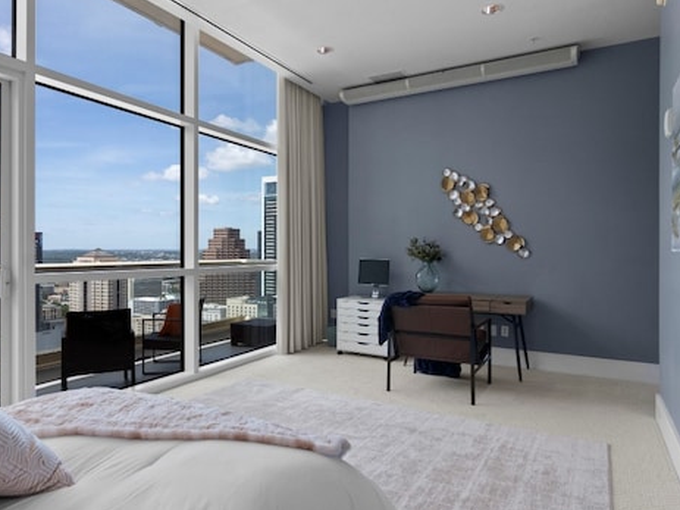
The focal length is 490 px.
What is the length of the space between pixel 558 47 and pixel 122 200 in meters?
4.16

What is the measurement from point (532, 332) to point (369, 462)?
299 cm

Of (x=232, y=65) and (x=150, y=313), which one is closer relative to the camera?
(x=150, y=313)

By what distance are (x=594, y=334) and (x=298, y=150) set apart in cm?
355

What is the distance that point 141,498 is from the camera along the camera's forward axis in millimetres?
1067

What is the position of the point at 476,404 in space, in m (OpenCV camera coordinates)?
(1.00, 1.12, 3.78)

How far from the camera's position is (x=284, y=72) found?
5.31 metres

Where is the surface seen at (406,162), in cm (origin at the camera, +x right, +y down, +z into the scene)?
(73, -106, 569)

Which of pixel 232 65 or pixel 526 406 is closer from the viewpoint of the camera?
pixel 526 406

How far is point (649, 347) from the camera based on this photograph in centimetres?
465

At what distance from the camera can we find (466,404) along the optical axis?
377 centimetres

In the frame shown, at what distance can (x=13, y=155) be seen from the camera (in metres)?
2.88

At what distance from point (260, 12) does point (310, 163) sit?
2196mm

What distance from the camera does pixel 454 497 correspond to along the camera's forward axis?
2.33m

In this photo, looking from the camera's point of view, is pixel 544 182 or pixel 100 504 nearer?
pixel 100 504

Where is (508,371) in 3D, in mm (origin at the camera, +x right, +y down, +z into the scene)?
(1611, 1121, 4929)

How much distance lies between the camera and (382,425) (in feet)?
10.7

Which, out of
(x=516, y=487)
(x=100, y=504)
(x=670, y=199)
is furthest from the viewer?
(x=670, y=199)

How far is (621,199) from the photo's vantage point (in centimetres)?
475

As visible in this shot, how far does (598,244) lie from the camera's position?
4.85m

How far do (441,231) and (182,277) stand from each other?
2813 mm

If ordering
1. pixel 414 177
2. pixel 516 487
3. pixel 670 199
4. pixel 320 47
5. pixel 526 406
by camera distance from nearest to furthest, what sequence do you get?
1. pixel 516 487
2. pixel 670 199
3. pixel 526 406
4. pixel 320 47
5. pixel 414 177

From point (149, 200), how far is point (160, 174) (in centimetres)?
28
